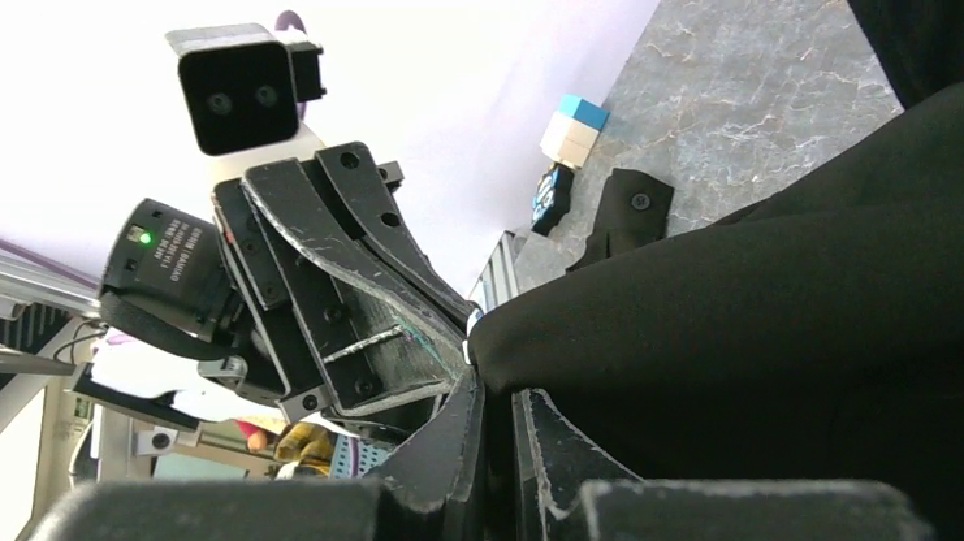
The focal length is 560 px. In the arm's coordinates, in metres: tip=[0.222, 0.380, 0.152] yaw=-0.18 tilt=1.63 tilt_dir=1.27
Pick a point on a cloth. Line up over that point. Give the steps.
Cloth: pixel (818, 341)
Where the gripper would land: (859, 505)
Gap right in the image ≈ 0.054 m (measured parallel to the ground, though from here the point appears left of the landing spot)
Gap up in the image ≈ -0.008 m (measured parallel to the ground, though from here the point appears above the landing spot)
Image right, in the arm's axes = (cos(yaw), sin(yaw)) = (cos(-0.18), sin(-0.18)) = (0.984, -0.179)
Image up, in the arm's axes = (-sin(yaw), cos(yaw)) = (0.179, 0.984)
Move = gap right * image right + gap up * image up = 0.054 * (0.984, -0.179) + (-0.008) * (0.179, 0.984) = (0.052, -0.018) m
New position = tip + move = (0.222, 0.380) + (0.052, -0.018) = (0.274, 0.362) m
Distance to move = sqrt(0.052^2 + (-0.018)^2) = 0.055 m
Already lined up (within 0.02 m)? 0.055 >= 0.02, so no
